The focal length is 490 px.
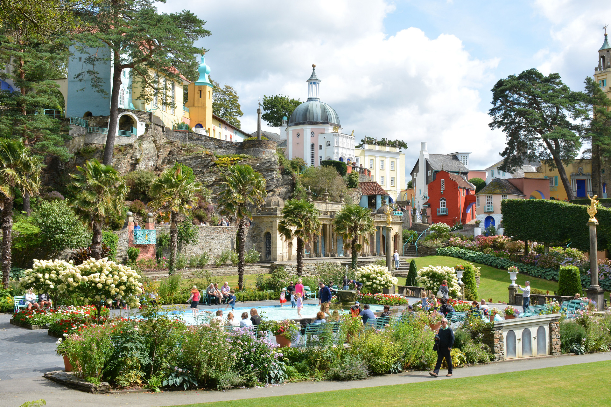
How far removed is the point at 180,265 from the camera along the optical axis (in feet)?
109

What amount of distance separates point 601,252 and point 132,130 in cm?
4157

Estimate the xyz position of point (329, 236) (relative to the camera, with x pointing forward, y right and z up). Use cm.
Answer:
(4553, 228, -308)

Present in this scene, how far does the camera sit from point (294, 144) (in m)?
70.0

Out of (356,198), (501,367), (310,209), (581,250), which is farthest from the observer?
(356,198)

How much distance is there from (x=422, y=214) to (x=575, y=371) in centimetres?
4803

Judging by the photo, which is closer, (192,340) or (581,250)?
(192,340)

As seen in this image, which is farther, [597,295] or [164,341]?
[597,295]

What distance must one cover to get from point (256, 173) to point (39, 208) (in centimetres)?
1375

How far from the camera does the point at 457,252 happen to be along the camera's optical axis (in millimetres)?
42750

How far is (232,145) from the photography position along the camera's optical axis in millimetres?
52219

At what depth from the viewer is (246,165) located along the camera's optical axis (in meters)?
30.2

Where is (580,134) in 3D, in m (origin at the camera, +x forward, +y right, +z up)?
(48.84, 27.57, 6.94)

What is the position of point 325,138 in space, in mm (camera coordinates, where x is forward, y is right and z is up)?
(68562, 2801, 9208)

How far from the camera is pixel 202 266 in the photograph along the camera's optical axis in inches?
1375

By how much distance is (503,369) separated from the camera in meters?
13.5

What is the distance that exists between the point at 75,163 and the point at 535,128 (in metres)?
43.4

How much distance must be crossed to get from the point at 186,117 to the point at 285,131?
72.6ft

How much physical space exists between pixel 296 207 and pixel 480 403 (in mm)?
21465

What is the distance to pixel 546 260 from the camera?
121 ft

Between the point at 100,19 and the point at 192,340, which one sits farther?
the point at 100,19

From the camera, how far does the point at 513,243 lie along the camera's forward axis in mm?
42406

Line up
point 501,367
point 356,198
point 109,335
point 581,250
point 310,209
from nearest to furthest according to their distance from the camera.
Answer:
point 109,335, point 501,367, point 310,209, point 581,250, point 356,198
